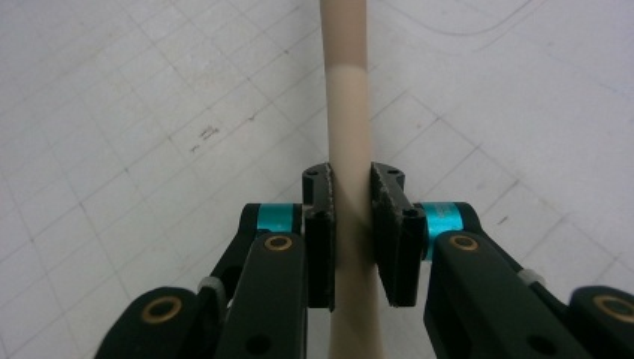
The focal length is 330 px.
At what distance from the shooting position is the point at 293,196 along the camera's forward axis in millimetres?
131

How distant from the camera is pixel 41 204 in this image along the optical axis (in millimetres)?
145

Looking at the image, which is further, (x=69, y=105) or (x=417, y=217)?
(x=69, y=105)

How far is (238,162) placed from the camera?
0.461 ft

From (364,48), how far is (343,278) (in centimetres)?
6.8

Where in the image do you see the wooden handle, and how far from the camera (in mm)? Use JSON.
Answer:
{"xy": [349, 112], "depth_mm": 98}

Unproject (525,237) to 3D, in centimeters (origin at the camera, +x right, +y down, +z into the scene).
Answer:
(7.4, 2.1, 11.5)

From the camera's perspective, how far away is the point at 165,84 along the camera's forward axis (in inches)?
6.42

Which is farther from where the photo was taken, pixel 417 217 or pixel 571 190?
pixel 571 190

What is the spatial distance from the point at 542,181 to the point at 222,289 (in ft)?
0.394

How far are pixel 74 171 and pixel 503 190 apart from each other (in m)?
0.185

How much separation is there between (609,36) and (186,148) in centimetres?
19.4

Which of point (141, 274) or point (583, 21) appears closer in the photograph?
point (141, 274)

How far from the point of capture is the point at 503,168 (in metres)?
0.126

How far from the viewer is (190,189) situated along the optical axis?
5.45 inches

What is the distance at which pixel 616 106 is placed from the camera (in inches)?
5.10

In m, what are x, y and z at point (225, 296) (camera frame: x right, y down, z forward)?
(-0.019, 0.025, 0.067)

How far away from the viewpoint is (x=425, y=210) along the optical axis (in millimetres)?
79
